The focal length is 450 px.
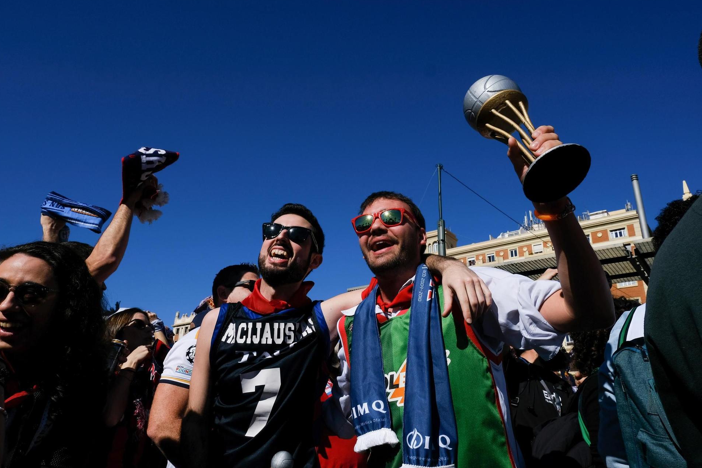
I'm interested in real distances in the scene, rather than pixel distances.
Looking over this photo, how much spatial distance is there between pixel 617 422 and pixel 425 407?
950 millimetres

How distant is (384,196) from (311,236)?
2.60 ft

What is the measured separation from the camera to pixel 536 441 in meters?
3.04

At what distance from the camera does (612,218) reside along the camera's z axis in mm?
53460

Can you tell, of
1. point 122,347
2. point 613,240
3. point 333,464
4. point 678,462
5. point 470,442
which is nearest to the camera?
point 678,462

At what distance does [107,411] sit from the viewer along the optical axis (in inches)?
124

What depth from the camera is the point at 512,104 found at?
84.4 inches

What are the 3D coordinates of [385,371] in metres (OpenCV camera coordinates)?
(0.19, 0.75, 2.43)

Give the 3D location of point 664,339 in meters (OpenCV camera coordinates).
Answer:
(0.73, 0.24, 1.03)

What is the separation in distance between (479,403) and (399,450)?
462 millimetres

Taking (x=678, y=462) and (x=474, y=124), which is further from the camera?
(x=474, y=124)

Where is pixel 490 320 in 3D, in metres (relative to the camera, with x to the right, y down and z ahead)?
(0.70, 0.43, 2.22)

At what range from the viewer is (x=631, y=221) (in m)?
52.9

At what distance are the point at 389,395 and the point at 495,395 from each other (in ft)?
1.80

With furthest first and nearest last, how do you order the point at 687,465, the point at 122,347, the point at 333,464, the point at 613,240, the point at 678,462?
the point at 613,240, the point at 122,347, the point at 333,464, the point at 678,462, the point at 687,465

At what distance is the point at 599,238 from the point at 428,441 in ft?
198

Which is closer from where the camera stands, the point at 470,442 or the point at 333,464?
the point at 470,442

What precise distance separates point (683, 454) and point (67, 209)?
3701 mm

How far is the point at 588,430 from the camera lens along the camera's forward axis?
2.69 m

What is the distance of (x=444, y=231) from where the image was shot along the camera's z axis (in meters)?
8.92

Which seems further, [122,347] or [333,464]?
[122,347]

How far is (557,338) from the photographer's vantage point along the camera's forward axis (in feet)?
6.60

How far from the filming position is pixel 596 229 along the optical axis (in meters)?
55.0
